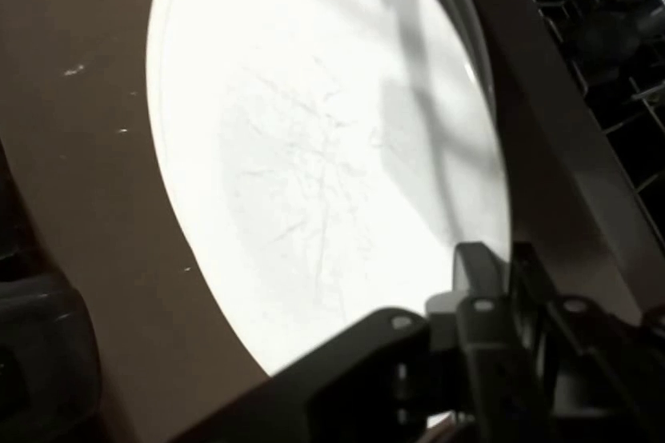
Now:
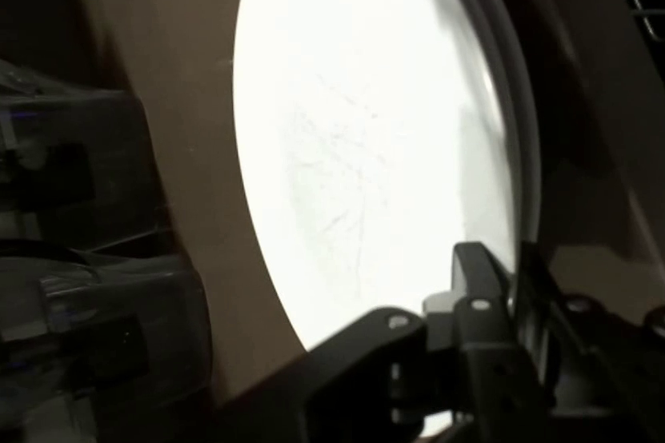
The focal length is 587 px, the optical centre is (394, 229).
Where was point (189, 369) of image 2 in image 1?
[74, 396]
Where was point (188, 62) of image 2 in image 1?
[52, 61]
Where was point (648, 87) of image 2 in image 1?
[549, 56]
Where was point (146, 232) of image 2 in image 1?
[5, 254]
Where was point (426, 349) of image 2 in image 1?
on the gripper
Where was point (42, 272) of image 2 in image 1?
out of view
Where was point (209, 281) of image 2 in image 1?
[91, 298]
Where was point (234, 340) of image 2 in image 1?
[128, 356]
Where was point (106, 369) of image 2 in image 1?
out of view
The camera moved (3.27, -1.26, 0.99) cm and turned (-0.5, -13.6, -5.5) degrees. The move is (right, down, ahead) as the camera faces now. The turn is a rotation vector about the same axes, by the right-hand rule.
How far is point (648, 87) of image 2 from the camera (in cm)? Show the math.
Same point in image 1: (549, 56)
Lens distortion: small
Corrected for the turn = (549, 56) rotated by (0.5, 13.6, 5.5) degrees = (730, 57)
Parallax in x = 730 - 648 = 82 px
Pixels from centre = 730 - 394 = 336 px
Depth = (focal length · move right - pixels from centre · move ahead) / parallax = (587 · 3.27 - 336 · 0.99) / 82 = (1919.49 - 332.64) / 82 = 1586.85 / 82 = 19.4 cm
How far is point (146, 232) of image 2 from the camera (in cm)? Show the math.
Same point in image 1: (5, 254)
Lens distortion: small
Corrected for the turn = (5, 254) rotated by (0.5, 13.6, 5.5) degrees = (181, 219)
Parallax in x = 181 - 146 = 35 px
Pixels from centre = 181 - 394 = -213 px
Depth = (focal length · move right - pixels from centre · move ahead) / parallax = (587 · 3.27 - (-213) · 0.99) / 35 = (1919.49 - (-210.87)) / 35 = 2130.36 / 35 = 60.9 cm
